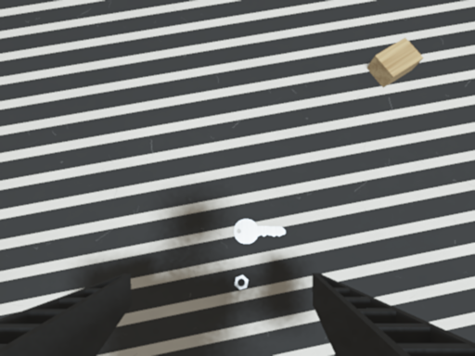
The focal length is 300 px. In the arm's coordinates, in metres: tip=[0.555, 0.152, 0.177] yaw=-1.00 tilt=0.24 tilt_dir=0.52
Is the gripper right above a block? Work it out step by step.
Block: pixel (394, 62)
Spot straight below the gripper: (227, 273)
Error right in the picture ≈ 0.149 m
Error up in the picture ≈ 0.182 m
Picture right, in the arm's axes = (cos(yaw), sin(yaw)) = (cos(-1.00), sin(-1.00)) = (0.540, -0.841)
Picture up, in the arm's axes = (-sin(yaw), cos(yaw)) = (0.841, 0.540)
Move = error right × picture right + error up × picture up = 0.149 × (0.540, -0.841) + 0.182 × (0.841, 0.540) = (0.234, -0.027) m
New position = tip + move = (0.555, 0.152) + (0.234, -0.027) = (0.789, 0.125) m
Length of the move = √(0.234² + (-0.027)²) = 0.236 m
Lined up (within 0.02 m)? 0.236 ≥ 0.02, so no
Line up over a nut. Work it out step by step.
Nut: pixel (242, 286)
Spot straight below the gripper: (227, 273)
Error right in the picture ≈ 0.013 m
Error up in the picture ≈ -0.009 m
Picture right, in the arm's axes = (cos(yaw), sin(yaw)) = (cos(-1.00), sin(-1.00)) = (0.540, -0.841)
Picture up, in the arm's axes = (-sin(yaw), cos(yaw)) = (0.841, 0.540)
Move = error right × picture right + error up × picture up = 0.013 × (0.540, -0.841) + (-0.009) × (0.841, 0.540) = (-0.001, -0.016) m
New position = tip + move = (0.555, 0.152) + (-0.001, -0.016) = (0.554, 0.136) m
Length of the move = √((-0.001)² + (-0.016)²) = 0.016 m
Lined up before the move (within 0.02 m)? 0.016 < 0.02, so yes
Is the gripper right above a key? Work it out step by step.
Key: pixel (254, 231)
Spot straight below the gripper: (227, 273)
Error right in the picture ≈ 0.023 m
Error up in the picture ≈ 0.034 m
Picture right, in the arm's axes = (cos(yaw), sin(yaw)) = (cos(-1.00), sin(-1.00)) = (0.540, -0.841)
Picture up, in the arm's axes = (-sin(yaw), cos(yaw)) = (0.841, 0.540)
Move = error right × picture right + error up × picture up = 0.023 × (0.540, -0.841) + 0.034 × (0.841, 0.540) = (0.041, -0.001) m
New position = tip + move = (0.555, 0.152) + (0.041, -0.001) = (0.596, 0.151) m
Length of the move = √(0.041² + (-0.001)²) = 0.041 m
Lined up (within 0.02 m)? 0.041 ≥ 0.02, so no
